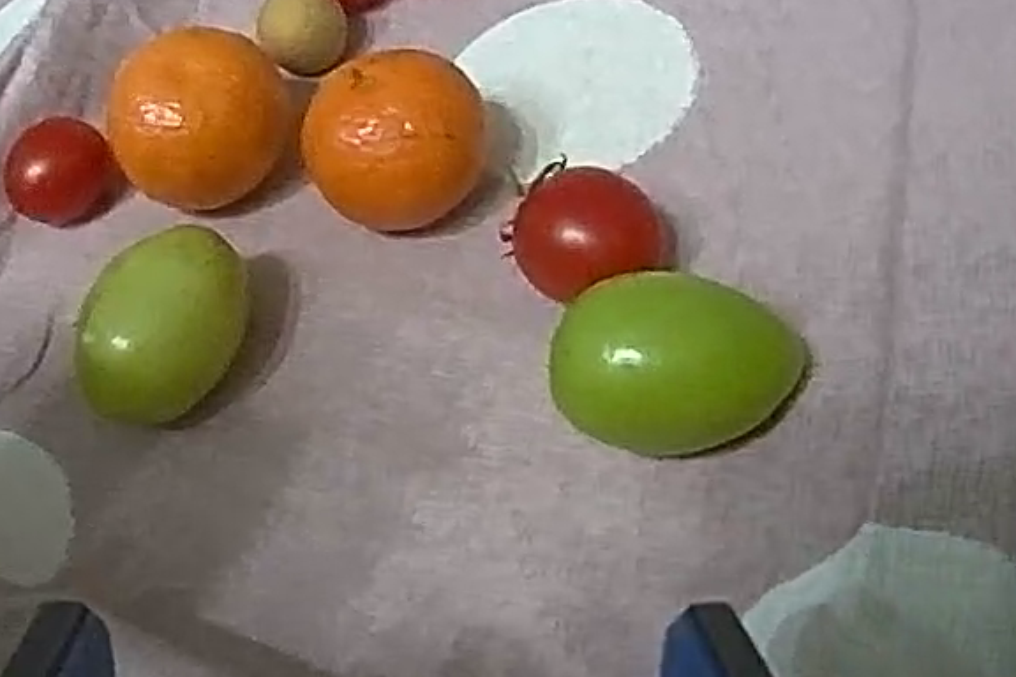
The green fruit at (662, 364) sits 18.2 centimetres from the camera.
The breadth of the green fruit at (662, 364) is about 4.3 centimetres.
